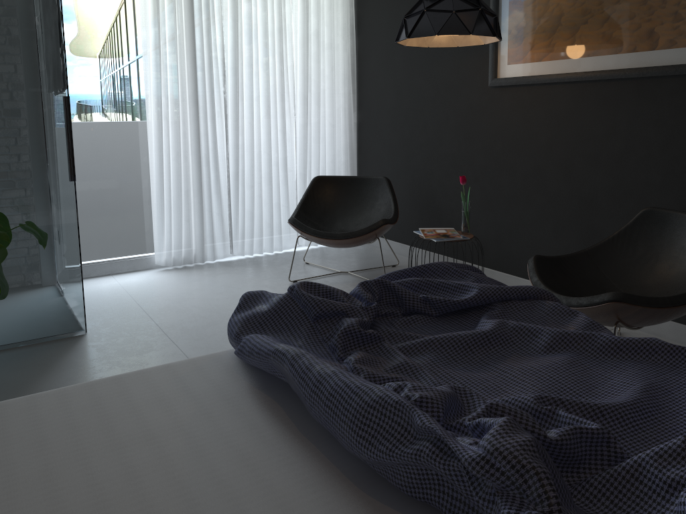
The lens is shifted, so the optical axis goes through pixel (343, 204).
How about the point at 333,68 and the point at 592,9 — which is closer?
the point at 592,9

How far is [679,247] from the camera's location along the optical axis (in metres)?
2.79

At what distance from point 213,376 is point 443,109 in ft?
10.2

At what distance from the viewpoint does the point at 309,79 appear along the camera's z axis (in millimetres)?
5000

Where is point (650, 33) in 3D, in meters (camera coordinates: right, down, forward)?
(1.55, -0.86, 2.98)

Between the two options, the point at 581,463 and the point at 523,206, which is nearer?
the point at 581,463

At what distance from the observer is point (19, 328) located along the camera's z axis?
303 centimetres

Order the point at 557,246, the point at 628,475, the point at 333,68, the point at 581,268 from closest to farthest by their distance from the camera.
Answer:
1. the point at 628,475
2. the point at 581,268
3. the point at 557,246
4. the point at 333,68

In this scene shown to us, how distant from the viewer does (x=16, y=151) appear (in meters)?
2.93

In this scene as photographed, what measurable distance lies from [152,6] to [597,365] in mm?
3900

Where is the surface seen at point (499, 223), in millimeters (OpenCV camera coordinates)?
(1048, 132, 3964)

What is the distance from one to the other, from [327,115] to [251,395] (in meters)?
3.84

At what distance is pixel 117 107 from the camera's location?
14.2ft

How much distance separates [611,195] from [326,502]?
2680 millimetres

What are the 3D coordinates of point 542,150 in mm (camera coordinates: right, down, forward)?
(1217, -330, 3614)

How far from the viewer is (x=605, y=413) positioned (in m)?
1.24

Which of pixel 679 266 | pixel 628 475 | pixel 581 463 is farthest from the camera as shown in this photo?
pixel 679 266

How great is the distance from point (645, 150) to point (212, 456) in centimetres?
270

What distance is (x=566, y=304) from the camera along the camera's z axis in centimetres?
249

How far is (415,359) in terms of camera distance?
155 cm

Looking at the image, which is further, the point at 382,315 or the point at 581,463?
the point at 382,315

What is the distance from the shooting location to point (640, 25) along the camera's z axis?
302 centimetres

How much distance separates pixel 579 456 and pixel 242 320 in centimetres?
98
